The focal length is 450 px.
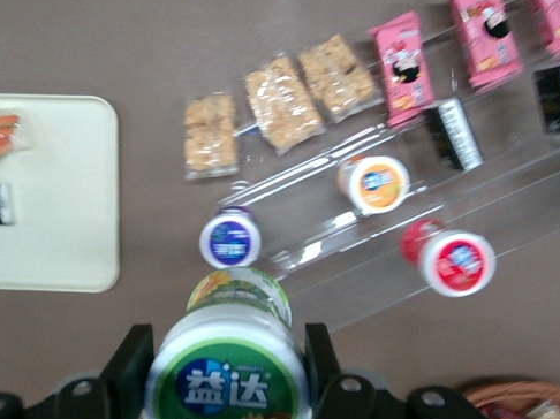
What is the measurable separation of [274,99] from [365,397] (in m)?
0.480

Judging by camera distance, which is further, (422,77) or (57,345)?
(57,345)

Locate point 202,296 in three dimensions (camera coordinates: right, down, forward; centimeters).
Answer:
(-3.2, 3.6, 18.4)

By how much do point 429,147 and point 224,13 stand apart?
1.061 ft

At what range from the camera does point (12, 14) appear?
55.4 centimetres

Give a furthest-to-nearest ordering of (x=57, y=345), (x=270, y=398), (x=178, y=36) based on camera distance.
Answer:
(x=57, y=345)
(x=178, y=36)
(x=270, y=398)

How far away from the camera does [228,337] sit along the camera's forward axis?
0.134 metres

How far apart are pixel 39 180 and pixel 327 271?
1.353 ft

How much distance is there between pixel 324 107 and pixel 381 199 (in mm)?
188

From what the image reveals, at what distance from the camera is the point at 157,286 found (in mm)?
616

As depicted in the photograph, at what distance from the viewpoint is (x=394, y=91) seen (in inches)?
20.47

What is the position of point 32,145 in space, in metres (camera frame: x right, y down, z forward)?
(-0.334, -0.086, 0.579)

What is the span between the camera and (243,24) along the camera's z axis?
1.856ft

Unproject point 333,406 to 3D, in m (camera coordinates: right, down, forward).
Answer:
(0.012, 0.043, 0.099)

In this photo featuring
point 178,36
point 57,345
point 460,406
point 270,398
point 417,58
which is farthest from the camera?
point 57,345

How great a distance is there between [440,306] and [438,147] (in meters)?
0.257

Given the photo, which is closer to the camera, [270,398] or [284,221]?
[270,398]

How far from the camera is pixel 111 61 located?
1.862ft

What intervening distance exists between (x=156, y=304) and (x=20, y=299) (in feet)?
0.632

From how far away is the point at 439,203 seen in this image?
0.607 metres

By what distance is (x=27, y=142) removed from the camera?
0.577 meters

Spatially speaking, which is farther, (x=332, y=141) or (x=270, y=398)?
(x=332, y=141)

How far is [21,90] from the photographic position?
22.40 inches
